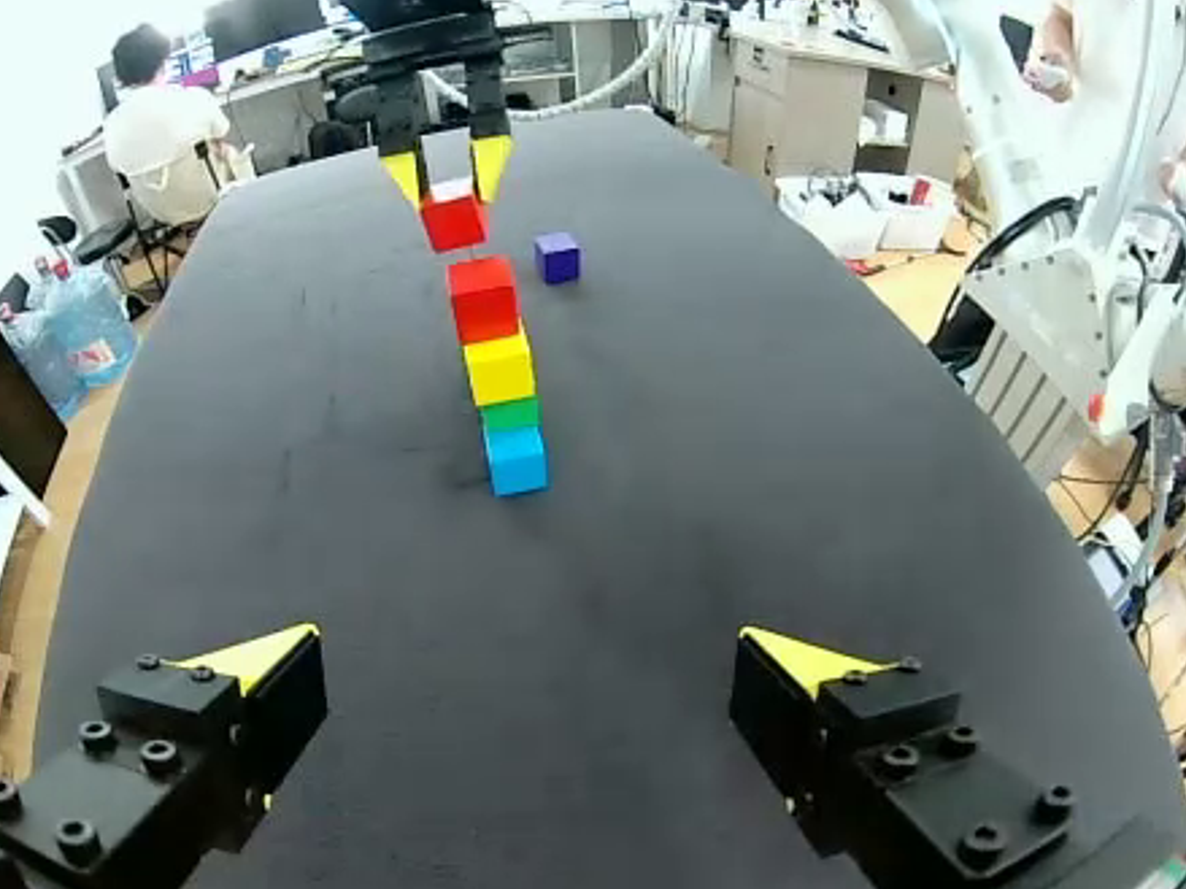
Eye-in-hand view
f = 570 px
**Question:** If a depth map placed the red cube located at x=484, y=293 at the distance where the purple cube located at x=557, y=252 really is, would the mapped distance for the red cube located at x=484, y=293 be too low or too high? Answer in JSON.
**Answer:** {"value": "too high"}

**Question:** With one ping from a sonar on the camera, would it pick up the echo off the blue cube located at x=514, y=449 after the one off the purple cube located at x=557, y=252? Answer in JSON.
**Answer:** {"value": "no"}

